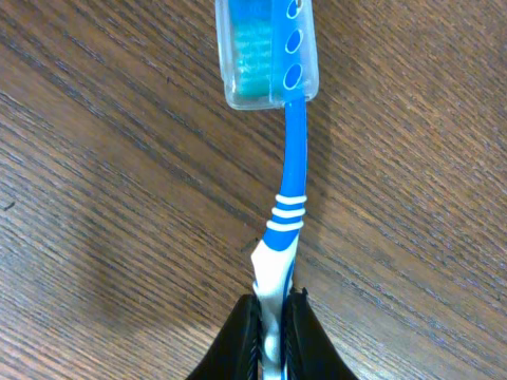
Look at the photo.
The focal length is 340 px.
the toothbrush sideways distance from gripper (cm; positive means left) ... 0.2
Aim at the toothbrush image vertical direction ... up
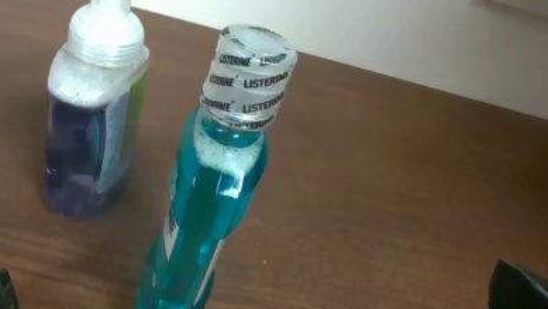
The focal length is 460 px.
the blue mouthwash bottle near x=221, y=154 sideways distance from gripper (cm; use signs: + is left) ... 0.6
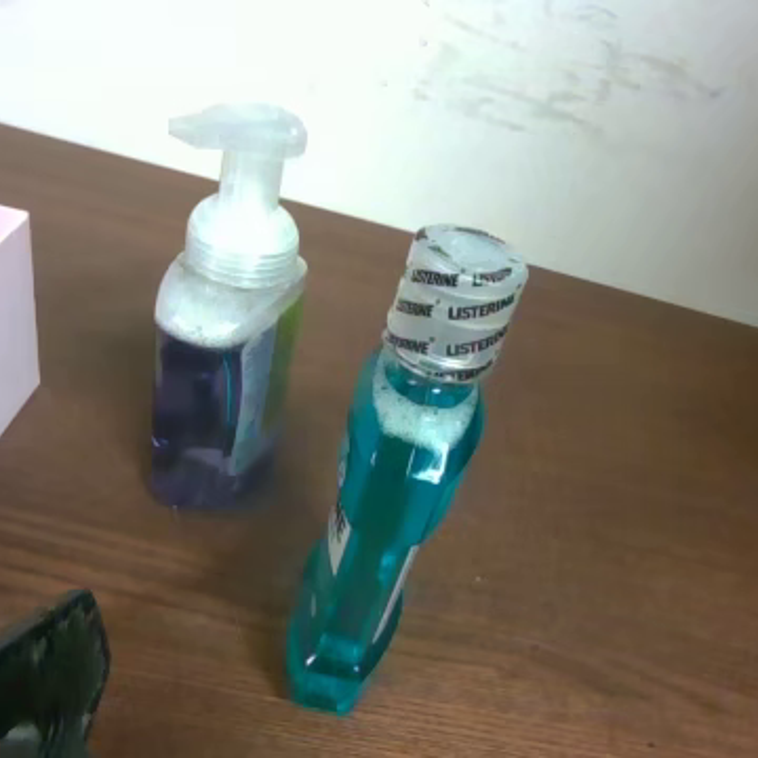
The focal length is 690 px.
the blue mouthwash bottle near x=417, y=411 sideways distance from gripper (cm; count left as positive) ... 0.4
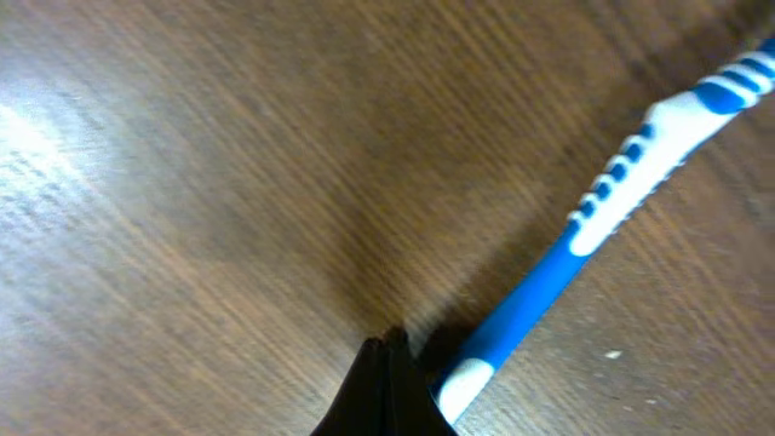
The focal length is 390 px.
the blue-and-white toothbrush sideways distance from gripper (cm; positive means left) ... -5.9
